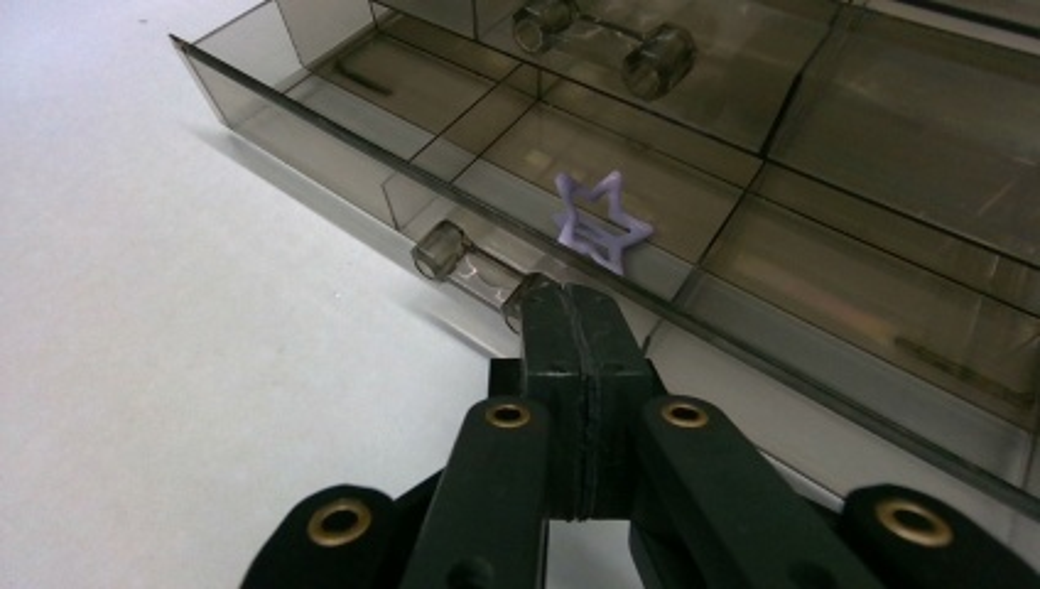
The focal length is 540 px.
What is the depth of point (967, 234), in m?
0.092
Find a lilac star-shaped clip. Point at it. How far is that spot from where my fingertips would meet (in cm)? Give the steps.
Where the fingertips would meet: at (561, 325), depth: about 11.2 cm
Lilac star-shaped clip: at (597, 241), depth: about 12.8 cm
Forward = object depth - fingertip depth = 12.8 - 11.2 = 1.6 cm
Right of the fingertips: about 1.0 cm
Down from the fingertips: about -1.9 cm
Distance = sqrt(forward^2 + right^2 + down^2) = sqrt(1.6^2 + 1.0^2 + (-1.9)^2) = 2.7 cm
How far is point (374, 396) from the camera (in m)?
0.121
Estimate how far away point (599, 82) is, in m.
0.111
